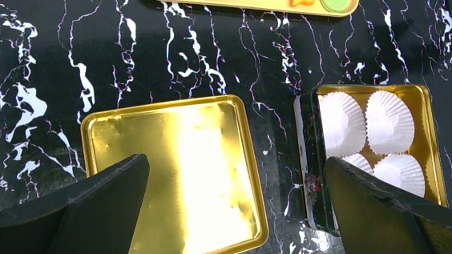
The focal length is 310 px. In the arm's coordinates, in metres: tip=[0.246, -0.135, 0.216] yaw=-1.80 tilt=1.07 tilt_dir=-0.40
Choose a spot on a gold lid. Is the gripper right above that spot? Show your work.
Gold lid: at (176, 179)
Spot straight below the gripper: (180, 173)
Error right in the picture: about -0.003 m
Error up in the picture: about -0.006 m
Picture right, in the arm's axes = (cos(yaw), sin(yaw)) = (cos(-1.80), sin(-1.80)) = (-0.227, -0.974)
Picture up, in the arm's axes = (-sin(yaw), cos(yaw)) = (0.974, -0.227)
Move = error right * picture right + error up * picture up = -0.003 * (-0.227, -0.974) + (-0.006) * (0.974, -0.227) = (-0.005, 0.004) m
New position = tip + move = (0.246, -0.135) + (-0.005, 0.004) = (0.241, -0.131) m
Length of the move = sqrt((-0.005)^2 + 0.004^2) = 0.006 m
Lined up (within 0.02 m)? 0.006 < 0.02, so yes
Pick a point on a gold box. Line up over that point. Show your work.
Gold box: at (432, 147)
Spot straight below the gripper: (180, 173)
Error right in the picture: about 0.314 m
Error up in the picture: about 0.038 m
Picture right, in the arm's axes = (cos(yaw), sin(yaw)) = (cos(-1.80), sin(-1.80)) = (-0.227, -0.974)
Picture up, in the arm's axes = (-sin(yaw), cos(yaw)) = (0.974, -0.227)
Move = error right * picture right + error up * picture up = 0.314 * (-0.227, -0.974) + 0.038 * (0.974, -0.227) = (-0.034, -0.314) m
New position = tip + move = (0.246, -0.135) + (-0.034, -0.314) = (0.212, -0.449) m
Length of the move = sqrt((-0.034)^2 + (-0.314)^2) = 0.316 m
Lined up before the move (within 0.02 m)? 0.316 >= 0.02, so no
